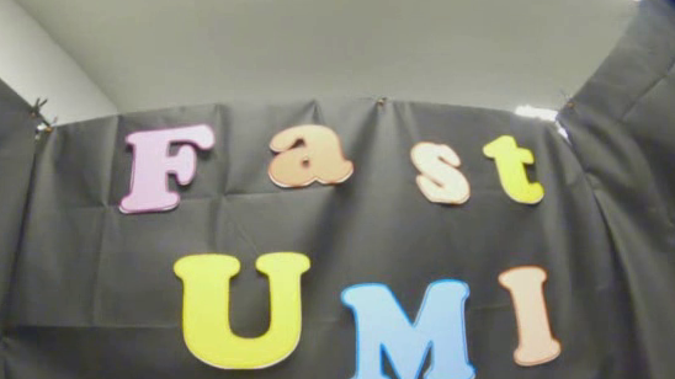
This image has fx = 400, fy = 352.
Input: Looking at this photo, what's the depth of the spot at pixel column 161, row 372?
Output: That's 77.2 centimeters.
